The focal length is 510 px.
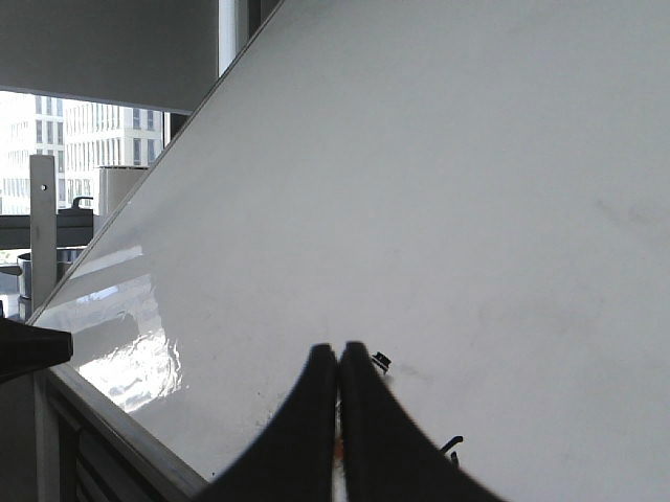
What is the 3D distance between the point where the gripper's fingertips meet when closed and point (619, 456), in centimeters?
23.1

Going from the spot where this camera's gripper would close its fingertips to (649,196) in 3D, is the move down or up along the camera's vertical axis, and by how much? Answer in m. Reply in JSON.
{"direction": "up", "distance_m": 0.061}

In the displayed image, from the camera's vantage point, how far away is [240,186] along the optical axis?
2.313ft

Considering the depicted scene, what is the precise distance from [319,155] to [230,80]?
1.442 ft

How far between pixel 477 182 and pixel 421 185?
0.194ft

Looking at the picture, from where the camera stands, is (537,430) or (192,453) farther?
(192,453)

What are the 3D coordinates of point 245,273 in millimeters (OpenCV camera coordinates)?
(-106, 38, 582)

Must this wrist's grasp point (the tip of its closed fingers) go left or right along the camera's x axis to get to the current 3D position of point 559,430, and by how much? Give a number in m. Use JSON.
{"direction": "right", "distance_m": 0.126}

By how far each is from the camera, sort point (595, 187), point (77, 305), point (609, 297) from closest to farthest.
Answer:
1. point (609, 297)
2. point (595, 187)
3. point (77, 305)

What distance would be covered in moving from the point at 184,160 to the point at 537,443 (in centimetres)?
74.1

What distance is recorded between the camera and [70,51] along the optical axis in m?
1.30

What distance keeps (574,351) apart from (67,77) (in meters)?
1.37

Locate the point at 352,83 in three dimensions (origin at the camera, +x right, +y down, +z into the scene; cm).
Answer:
(1.7, -20.6, 67.4)

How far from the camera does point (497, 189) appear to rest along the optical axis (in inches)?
16.71

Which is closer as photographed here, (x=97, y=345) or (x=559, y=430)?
(x=559, y=430)

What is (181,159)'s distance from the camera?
89.4 cm

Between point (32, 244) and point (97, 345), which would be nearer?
point (97, 345)

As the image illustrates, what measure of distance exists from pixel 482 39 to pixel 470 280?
0.30 m

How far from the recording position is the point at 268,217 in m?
0.62

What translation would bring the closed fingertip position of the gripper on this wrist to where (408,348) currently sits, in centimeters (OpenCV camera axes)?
(5.3, 5.1, 27.5)

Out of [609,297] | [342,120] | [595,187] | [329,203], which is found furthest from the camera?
[342,120]

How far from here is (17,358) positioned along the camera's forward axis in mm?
388

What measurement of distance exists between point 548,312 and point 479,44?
329mm

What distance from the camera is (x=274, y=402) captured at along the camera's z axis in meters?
0.44

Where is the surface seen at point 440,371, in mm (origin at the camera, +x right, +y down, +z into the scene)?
(72, 94, 365)

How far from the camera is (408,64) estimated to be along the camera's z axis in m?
0.61

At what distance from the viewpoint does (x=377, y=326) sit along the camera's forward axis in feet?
1.39
